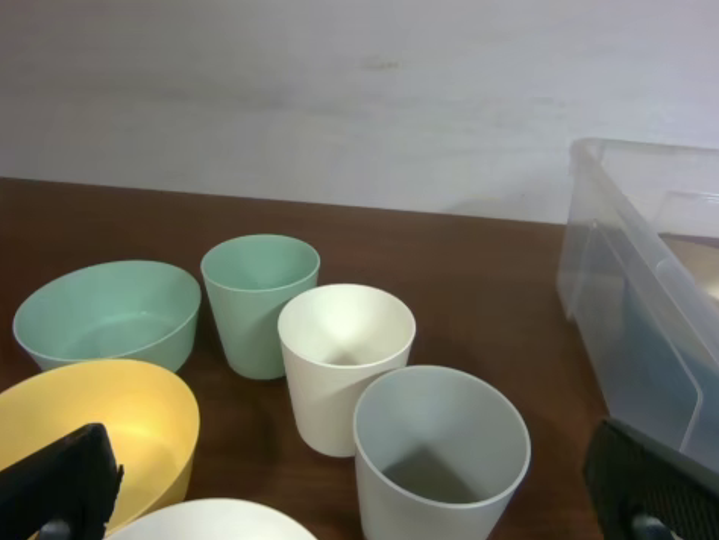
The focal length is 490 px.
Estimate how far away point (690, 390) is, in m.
0.221
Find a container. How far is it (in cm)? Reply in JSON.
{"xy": [693, 389], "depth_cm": 21.7}
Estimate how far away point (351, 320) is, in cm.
31.9
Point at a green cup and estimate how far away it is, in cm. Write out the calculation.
Position in the image: (258, 267)
Edge pixels: (260, 235), (260, 378)
Apparent size = 378 - 235 = 143 px
Actual size ≈ 10.3 cm
Distance = focal length · actual size / apparent size = 490 · 10.3 / 143 = 35.3 cm
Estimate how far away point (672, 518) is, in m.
0.071
